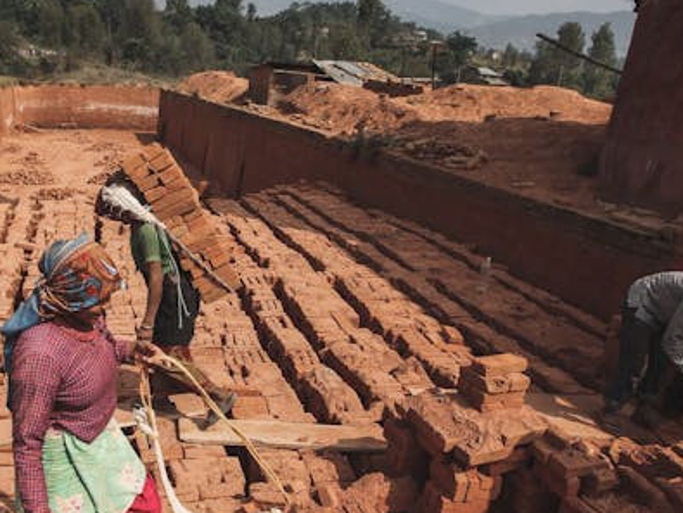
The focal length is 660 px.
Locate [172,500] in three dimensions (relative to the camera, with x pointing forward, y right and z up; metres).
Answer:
(2.96, -0.81, -1.16)

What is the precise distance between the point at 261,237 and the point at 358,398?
497 centimetres

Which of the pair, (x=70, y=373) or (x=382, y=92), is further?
(x=382, y=92)

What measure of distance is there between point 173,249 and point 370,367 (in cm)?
193

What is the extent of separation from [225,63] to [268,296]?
204 feet

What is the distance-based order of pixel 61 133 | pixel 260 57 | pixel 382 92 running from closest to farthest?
pixel 382 92, pixel 61 133, pixel 260 57

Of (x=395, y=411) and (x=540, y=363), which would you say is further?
(x=540, y=363)

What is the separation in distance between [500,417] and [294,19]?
282ft

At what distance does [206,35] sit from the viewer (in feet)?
231

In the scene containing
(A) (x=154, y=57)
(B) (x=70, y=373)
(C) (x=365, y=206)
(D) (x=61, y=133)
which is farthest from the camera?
(A) (x=154, y=57)

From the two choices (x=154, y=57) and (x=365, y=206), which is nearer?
(x=365, y=206)

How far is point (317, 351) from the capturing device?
19.2ft

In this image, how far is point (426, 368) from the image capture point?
5.43m

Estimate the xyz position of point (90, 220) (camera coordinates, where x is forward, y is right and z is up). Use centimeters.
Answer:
(1042, -405, 57)

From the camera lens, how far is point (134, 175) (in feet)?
14.5

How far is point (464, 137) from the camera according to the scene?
13.1 m

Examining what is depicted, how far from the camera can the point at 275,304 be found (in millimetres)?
6831

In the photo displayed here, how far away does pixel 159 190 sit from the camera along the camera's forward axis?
177 inches

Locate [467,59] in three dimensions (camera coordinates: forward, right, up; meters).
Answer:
(76.43, 13.32, 20.96)

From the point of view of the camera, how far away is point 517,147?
477 inches

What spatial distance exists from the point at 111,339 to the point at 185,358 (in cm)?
198

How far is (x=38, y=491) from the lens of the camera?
227 centimetres

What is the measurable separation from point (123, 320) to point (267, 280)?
195cm
